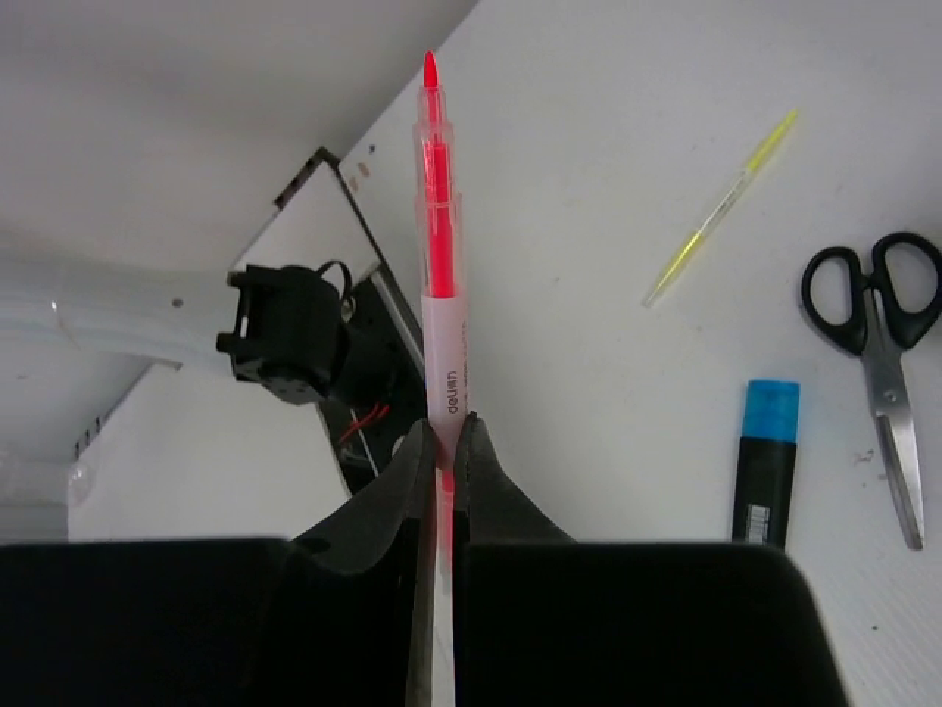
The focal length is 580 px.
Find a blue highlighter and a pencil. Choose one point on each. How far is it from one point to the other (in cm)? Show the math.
Blue highlighter: pixel (766, 464), depth ~ 29.8 cm
Pencil: pixel (721, 209), depth ~ 36.6 cm
Offset across the image ~ 14.9 cm
Depth offset = 36.6 - 29.8 = 6.8 cm
Total distance = sqrt(offset across the image**2 + depth offset**2) = sqrt(14.9**2 + 6.8**2) = 16.4 cm
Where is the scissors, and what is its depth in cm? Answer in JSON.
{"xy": [886, 386], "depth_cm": 28.6}
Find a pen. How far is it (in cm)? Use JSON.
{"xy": [440, 251], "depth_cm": 11.3}
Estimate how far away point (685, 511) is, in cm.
32.9
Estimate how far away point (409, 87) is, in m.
0.616
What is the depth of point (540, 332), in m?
0.424
